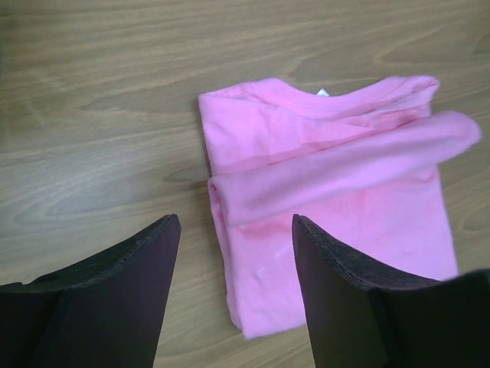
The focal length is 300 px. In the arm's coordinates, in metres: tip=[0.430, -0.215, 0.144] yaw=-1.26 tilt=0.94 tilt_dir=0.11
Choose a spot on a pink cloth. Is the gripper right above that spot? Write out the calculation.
Pink cloth: pixel (347, 161)
Where the gripper would land: (203, 209)
Offset right in the picture ≈ 0.114 m
Offset up in the picture ≈ 0.041 m
Picture right, in the arm's axes = (cos(yaw), sin(yaw)) = (cos(-1.26), sin(-1.26)) = (0.306, -0.952)
Picture up, in the arm's axes = (-sin(yaw), cos(yaw)) = (0.952, 0.306)
Move = offset right * picture right + offset up * picture up = 0.114 * (0.306, -0.952) + 0.041 * (0.952, 0.306) = (0.074, -0.096) m
Goal = tip + move = (0.430, -0.215) + (0.074, -0.096) = (0.504, -0.311) m
Length of the move = sqrt(0.074^2 + (-0.096)^2) = 0.121 m
Lined up (within 0.02 m)? 0.121 >= 0.02, so no
